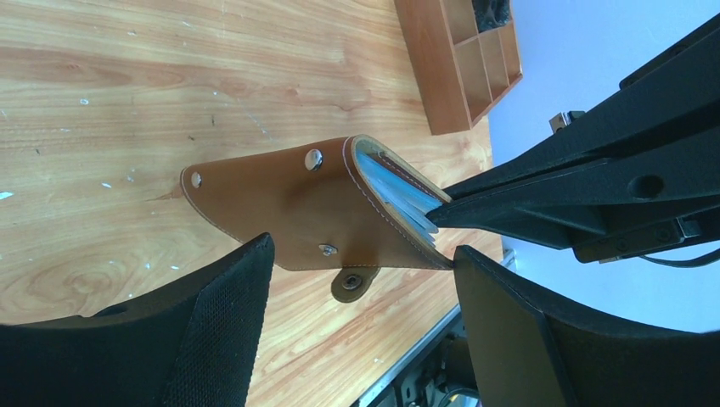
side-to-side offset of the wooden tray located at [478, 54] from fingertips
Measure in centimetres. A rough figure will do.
13 centimetres right
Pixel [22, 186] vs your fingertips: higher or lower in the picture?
Higher
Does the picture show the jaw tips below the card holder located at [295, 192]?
Yes
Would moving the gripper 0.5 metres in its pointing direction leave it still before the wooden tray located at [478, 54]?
No
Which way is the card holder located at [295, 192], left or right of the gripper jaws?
Left
